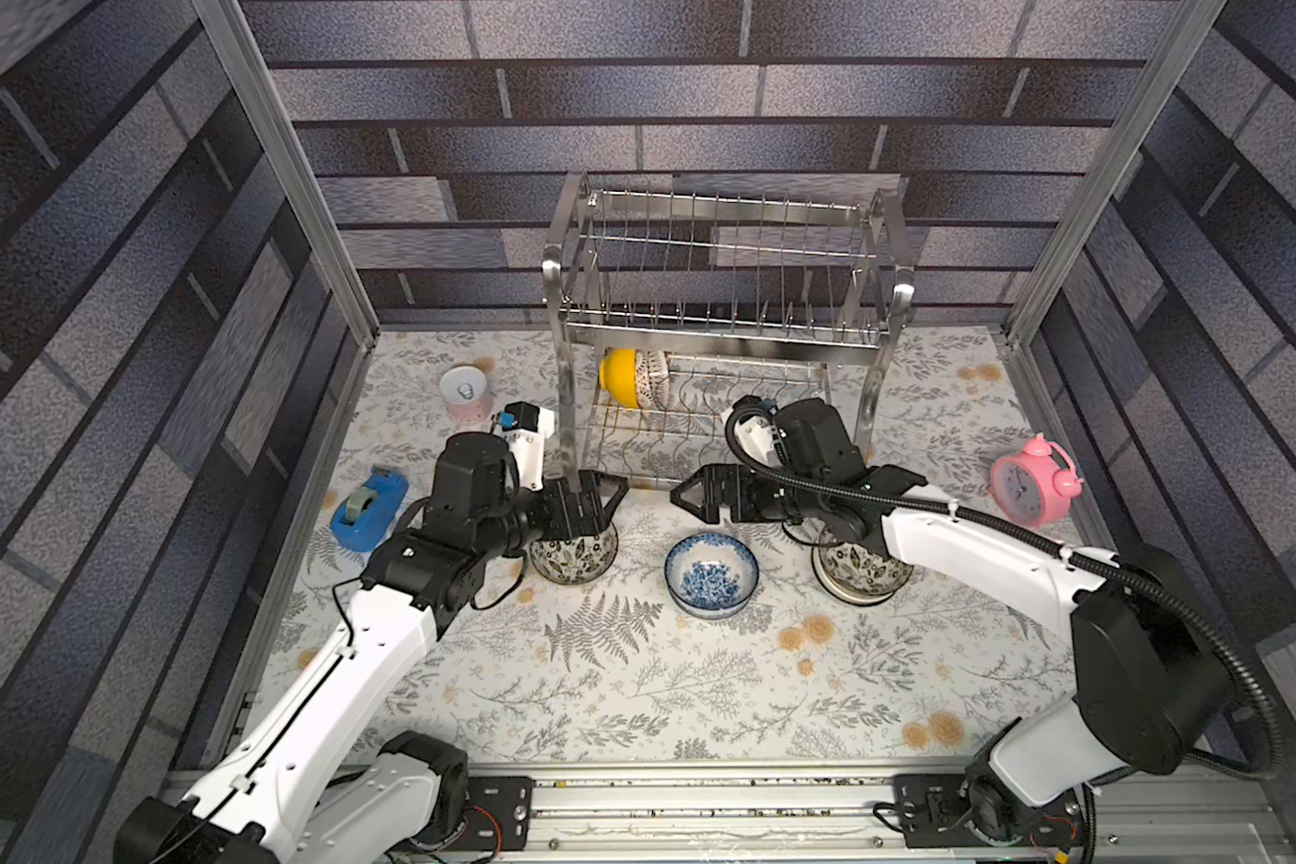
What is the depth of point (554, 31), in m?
0.88
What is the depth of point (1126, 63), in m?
0.91
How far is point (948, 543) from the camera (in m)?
0.56
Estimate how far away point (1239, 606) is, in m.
0.80
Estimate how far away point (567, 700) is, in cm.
83.4
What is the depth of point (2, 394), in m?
0.57
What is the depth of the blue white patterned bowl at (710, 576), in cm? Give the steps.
Endpoints: (664, 576), (757, 576)
Real span: about 12.0 cm
Span in pixels = 757 - 664 = 93 px
Focal length: about 680 px
Distance = focal length * real span / span in pixels = 680 * 12.0 / 93 = 87.7 cm
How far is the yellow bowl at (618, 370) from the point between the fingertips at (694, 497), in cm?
26.3
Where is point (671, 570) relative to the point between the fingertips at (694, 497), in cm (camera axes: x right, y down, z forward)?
-2.9, 9.9, 3.3
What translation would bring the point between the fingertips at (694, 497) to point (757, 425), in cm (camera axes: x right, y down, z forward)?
6.9, -9.3, -5.6
